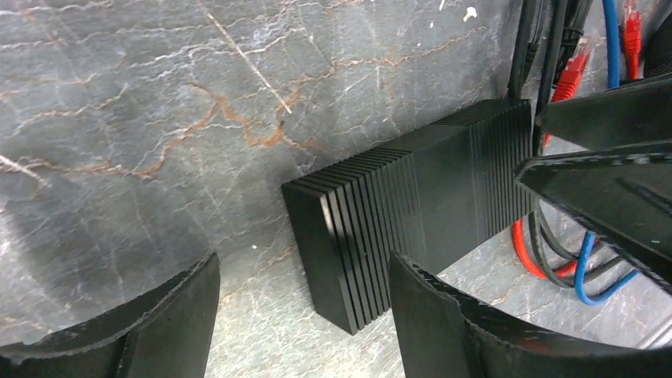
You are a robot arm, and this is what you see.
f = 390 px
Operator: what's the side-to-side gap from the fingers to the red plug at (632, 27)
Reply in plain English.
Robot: 9.6 inches to the right to line up with the red plug at (632, 27).
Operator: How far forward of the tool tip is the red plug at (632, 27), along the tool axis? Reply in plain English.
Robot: Approx. 8.2 inches.
